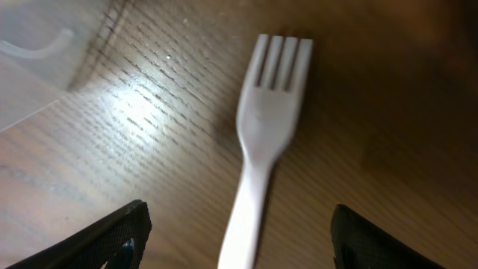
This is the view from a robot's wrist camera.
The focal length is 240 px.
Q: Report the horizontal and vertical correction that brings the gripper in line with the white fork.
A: Right 1.6 cm, then up 4.4 cm.
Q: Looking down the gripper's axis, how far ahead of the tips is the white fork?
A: Roughly 3.5 cm.
